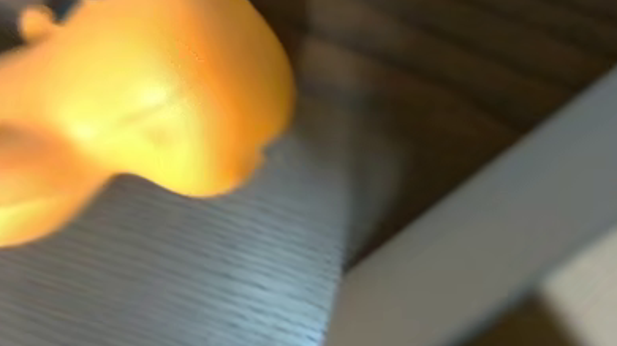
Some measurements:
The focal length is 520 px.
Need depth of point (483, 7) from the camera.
approximately 178mm
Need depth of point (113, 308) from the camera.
approximately 211mm
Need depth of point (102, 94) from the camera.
approximately 136mm
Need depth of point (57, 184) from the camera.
approximately 142mm
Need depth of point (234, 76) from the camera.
approximately 138mm
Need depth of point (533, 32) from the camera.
approximately 176mm
